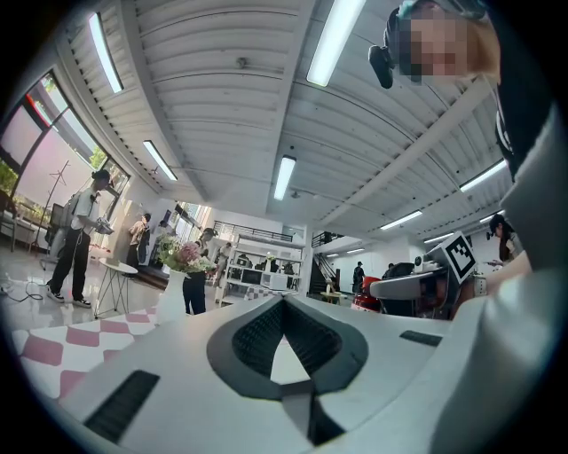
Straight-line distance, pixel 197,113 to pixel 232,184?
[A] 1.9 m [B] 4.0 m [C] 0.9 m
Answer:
[A]
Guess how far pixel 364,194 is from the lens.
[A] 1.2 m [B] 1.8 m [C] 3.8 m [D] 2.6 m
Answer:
[D]
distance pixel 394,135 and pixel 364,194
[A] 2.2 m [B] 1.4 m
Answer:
[B]
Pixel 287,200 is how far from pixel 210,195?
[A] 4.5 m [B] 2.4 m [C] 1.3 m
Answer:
[B]
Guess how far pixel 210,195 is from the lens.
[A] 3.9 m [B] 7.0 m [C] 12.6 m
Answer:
[A]
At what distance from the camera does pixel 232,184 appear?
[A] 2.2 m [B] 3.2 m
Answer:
[B]
